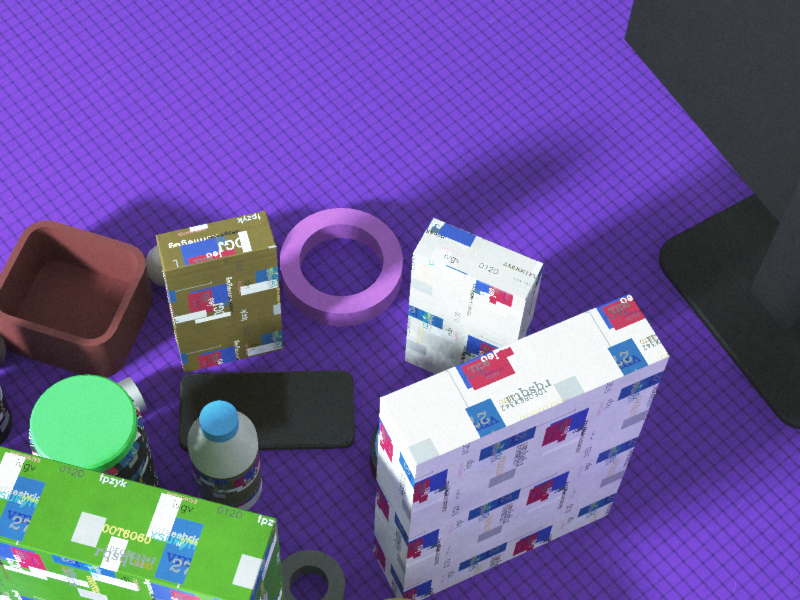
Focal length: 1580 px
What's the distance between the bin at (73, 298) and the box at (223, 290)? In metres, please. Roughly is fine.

0.2

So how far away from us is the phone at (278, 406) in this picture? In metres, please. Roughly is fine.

1.4

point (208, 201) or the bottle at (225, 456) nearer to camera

bottle at (225, 456)

